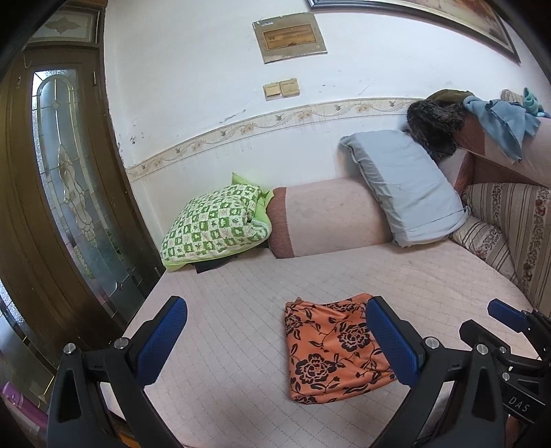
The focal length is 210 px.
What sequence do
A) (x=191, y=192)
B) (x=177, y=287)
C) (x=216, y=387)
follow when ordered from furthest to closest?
(x=191, y=192) → (x=177, y=287) → (x=216, y=387)

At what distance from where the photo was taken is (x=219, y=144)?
103.5cm

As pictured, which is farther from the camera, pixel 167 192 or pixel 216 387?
pixel 167 192

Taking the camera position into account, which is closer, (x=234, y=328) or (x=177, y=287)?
(x=234, y=328)

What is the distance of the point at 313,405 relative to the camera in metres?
0.33

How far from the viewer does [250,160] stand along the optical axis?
106.1cm

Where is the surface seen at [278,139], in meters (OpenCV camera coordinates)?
(0.022, -0.489, 0.993)

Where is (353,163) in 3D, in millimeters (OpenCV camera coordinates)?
(407, -375, 995)

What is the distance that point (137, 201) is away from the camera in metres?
1.16

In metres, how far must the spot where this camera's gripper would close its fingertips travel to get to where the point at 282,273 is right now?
0.66

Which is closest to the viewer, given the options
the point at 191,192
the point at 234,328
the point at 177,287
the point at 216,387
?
the point at 216,387

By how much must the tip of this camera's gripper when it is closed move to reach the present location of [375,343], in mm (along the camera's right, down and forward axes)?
(204, 181, 225)

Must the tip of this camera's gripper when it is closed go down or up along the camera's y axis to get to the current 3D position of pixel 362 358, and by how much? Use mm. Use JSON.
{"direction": "down", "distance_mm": 211}

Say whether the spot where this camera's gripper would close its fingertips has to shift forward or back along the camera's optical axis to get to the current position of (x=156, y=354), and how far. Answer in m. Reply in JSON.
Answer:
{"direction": "back", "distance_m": 0.058}

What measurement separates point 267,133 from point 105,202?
0.99m

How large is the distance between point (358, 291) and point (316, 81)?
3.144 feet

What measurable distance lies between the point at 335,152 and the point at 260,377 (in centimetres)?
100.2

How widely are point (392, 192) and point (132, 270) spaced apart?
140.7cm

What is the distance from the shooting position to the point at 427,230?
61.9cm

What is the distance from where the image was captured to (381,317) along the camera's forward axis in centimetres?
9.0

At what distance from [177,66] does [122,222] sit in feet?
3.20

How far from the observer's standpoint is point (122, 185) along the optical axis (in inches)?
40.92

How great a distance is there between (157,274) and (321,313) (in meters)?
1.22

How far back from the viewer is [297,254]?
2.877ft

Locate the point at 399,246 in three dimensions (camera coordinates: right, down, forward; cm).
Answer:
(49.5, 3.9, 73.8)

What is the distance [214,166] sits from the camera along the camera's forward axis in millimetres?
1096

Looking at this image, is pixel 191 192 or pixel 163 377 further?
pixel 191 192
